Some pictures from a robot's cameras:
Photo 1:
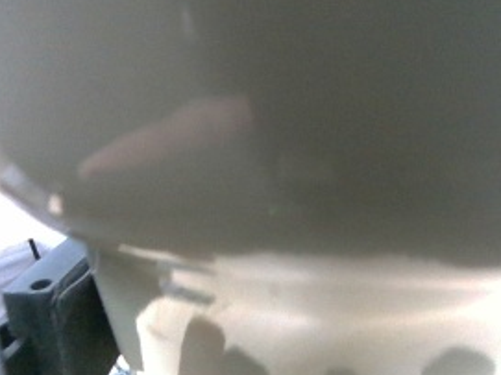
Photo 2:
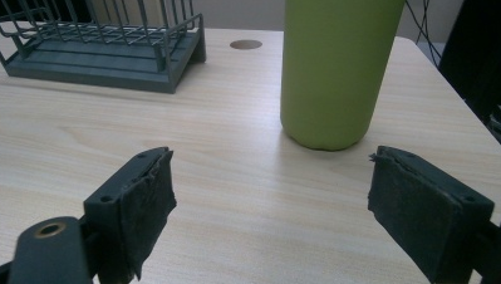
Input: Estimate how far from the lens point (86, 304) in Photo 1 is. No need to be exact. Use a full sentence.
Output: The distance between the camera and point (86, 304) in Photo 1 comes out to 8 centimetres.
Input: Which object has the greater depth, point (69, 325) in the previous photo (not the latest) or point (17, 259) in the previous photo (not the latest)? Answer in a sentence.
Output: Measured from the camera, the farther of point (69, 325) in the previous photo (not the latest) and point (17, 259) in the previous photo (not the latest) is point (17, 259) in the previous photo (not the latest).
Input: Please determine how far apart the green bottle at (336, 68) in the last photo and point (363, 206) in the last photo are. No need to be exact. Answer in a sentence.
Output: The straight-line distance between the green bottle at (336, 68) in the last photo and point (363, 206) in the last photo is 9 centimetres.
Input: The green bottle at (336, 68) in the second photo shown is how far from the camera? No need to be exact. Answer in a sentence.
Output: The camera sees the green bottle at (336, 68) in the second photo shown at a depth of 17 centimetres.
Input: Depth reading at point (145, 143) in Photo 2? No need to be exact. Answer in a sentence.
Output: In camera coordinates, point (145, 143) in Photo 2 has a depth of 22 centimetres.
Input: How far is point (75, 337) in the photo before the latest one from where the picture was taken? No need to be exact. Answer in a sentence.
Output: Relative to the camera, point (75, 337) in the photo before the latest one sits at a depth of 7 centimetres.
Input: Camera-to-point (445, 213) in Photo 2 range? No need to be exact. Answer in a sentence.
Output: Relative to the camera, point (445, 213) in Photo 2 sits at a depth of 6 centimetres.
